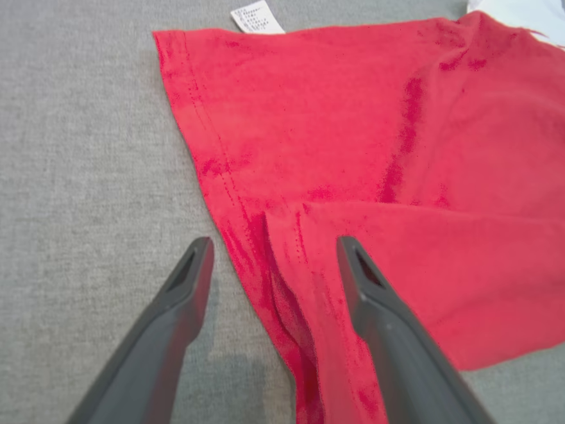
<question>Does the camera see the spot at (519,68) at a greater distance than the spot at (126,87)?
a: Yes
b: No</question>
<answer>a</answer>
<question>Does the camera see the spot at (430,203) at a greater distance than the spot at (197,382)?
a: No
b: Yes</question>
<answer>b</answer>
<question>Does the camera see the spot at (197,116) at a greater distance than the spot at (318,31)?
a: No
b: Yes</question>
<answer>a</answer>
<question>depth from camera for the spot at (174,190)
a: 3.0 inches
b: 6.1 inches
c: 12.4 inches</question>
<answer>b</answer>
